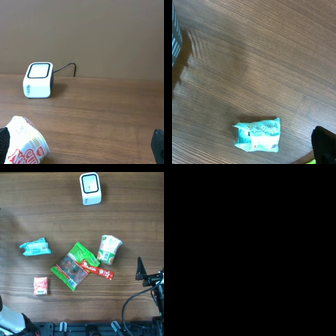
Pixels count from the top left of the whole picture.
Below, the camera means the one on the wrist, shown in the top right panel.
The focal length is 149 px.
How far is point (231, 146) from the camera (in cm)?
34.9
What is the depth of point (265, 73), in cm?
35.7
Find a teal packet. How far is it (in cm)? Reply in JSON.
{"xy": [258, 135], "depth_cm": 31.5}
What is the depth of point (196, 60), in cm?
32.8
